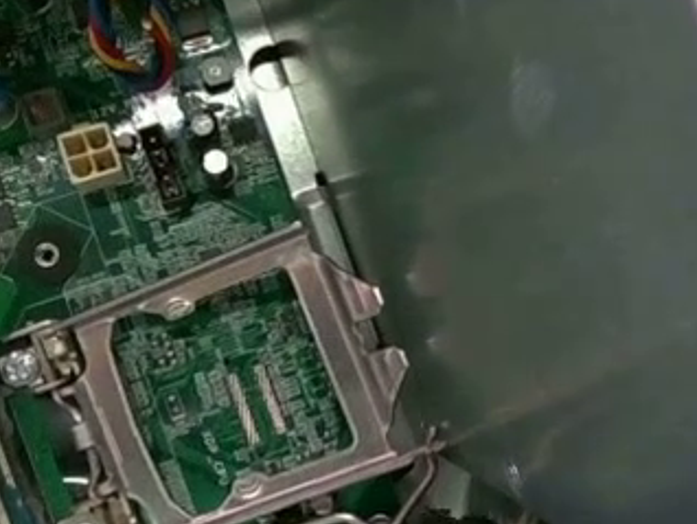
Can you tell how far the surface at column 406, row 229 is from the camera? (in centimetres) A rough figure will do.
Seen from the camera, the surface at column 406, row 229 lies at a depth of 13 centimetres.

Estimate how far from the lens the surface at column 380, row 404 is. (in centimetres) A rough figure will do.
From the lens, the surface at column 380, row 404 is about 16 centimetres away.

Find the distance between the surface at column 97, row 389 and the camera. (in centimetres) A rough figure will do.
Looking through the camera, the surface at column 97, row 389 is about 17 centimetres away.

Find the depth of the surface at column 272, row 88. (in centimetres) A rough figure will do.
The camera sees the surface at column 272, row 88 at a depth of 19 centimetres.

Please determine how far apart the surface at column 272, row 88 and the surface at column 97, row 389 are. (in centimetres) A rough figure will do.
A straight line from the surface at column 272, row 88 to the surface at column 97, row 389 would be 7 centimetres long.

